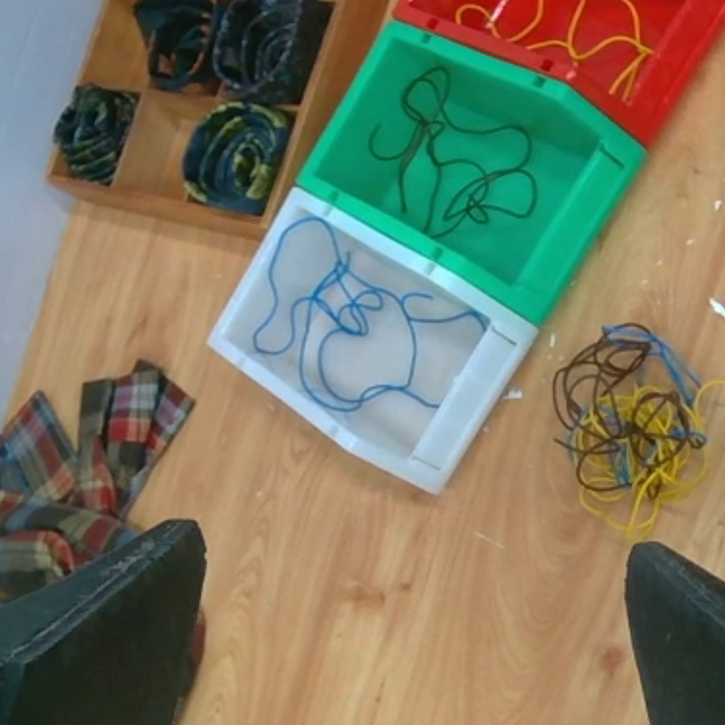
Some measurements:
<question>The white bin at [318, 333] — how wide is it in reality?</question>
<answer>Approximately 11.8 centimeters.</answer>
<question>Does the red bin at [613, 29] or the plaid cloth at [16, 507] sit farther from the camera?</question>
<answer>The farther one is the plaid cloth.</answer>
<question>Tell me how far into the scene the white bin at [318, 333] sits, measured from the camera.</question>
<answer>The depth is 60.3 centimeters.</answer>
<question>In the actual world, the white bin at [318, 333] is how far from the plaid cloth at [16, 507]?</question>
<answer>Roughly 30.7 centimeters in a straight line.</answer>
